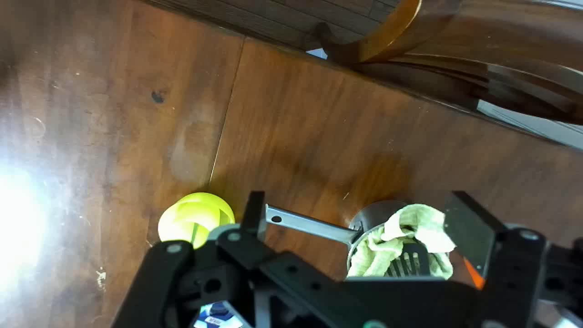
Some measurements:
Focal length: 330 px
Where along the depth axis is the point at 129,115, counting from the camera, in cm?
The point at 129,115 sits 48.4 centimeters from the camera.

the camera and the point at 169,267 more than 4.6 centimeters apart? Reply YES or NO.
YES.

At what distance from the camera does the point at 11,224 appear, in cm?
The range from the camera to the point at 11,224 is 55.8 centimeters.

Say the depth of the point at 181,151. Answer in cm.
The camera sees the point at 181,151 at a depth of 51.1 centimeters.

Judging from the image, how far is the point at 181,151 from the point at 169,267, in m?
The estimated distance from the point at 169,267 to the point at 181,151 is 0.438 meters.

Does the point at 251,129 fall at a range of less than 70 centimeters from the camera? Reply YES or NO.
YES.

